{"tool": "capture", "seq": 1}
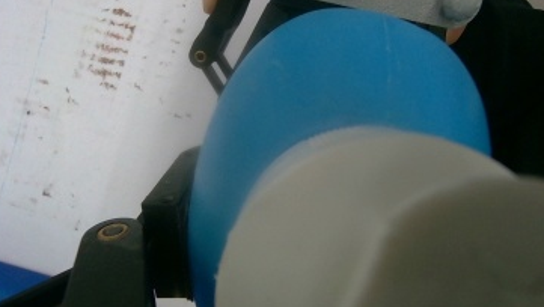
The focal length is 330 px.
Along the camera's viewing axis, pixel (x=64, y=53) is 0.294 metres out.
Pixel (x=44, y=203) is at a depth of 0.308 metres.
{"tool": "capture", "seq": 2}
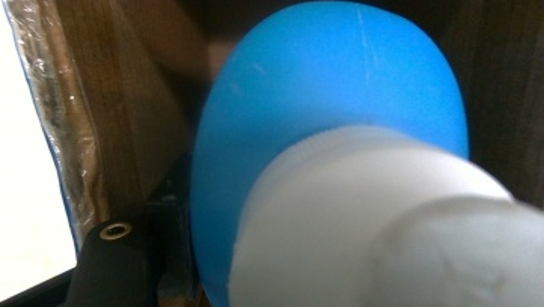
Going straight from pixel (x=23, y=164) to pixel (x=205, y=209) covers 0.235 metres.
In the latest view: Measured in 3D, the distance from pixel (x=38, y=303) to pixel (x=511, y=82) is 0.114 metres.
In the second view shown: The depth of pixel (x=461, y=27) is 0.083 metres.
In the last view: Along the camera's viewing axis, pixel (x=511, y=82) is 0.067 metres out.
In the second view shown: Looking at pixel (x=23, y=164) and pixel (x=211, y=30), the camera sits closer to pixel (x=211, y=30).
